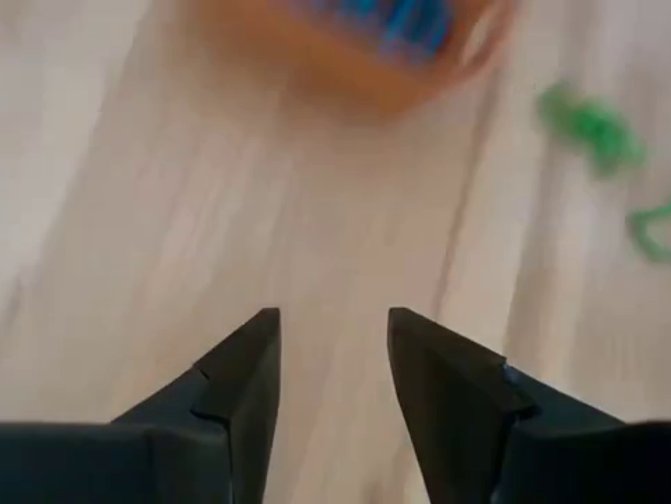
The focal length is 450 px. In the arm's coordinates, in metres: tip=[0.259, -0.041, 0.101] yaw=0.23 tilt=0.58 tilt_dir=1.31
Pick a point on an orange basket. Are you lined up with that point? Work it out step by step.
Orange basket: pixel (334, 51)
Spot straight below the gripper: (246, 330)
Offset right in the image ~ 0.028 m
Offset up in the image ~ 0.122 m
Image right, in the arm's axes = (cos(yaw), sin(yaw)) = (cos(0.23), sin(0.23)) = (0.974, 0.228)
Image up, in the arm's axes = (-sin(yaw), cos(yaw)) = (-0.228, 0.974)
Move = offset right * image right + offset up * image up = 0.028 * (0.974, 0.228) + 0.122 * (-0.228, 0.974) = (-0.001, 0.125) m
Target = tip + move = (0.259, -0.041) + (-0.001, 0.125) = (0.258, 0.084) m
Length of the move = sqrt((-0.001)**2 + 0.125**2) = 0.125 m
Lined up (within 0.02 m)? 0.125 >= 0.02, so no
